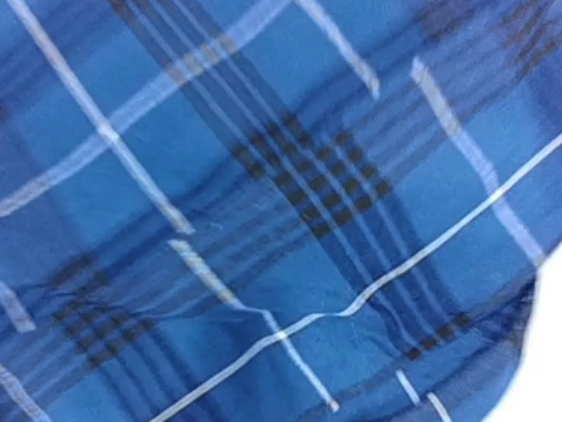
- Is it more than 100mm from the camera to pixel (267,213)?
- yep
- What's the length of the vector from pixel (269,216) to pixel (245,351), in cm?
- roughly 6.1cm
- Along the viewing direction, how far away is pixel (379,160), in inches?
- About 8.5in from the camera.
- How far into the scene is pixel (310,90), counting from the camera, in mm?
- Estimated at 217mm.
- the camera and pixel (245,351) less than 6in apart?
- nope
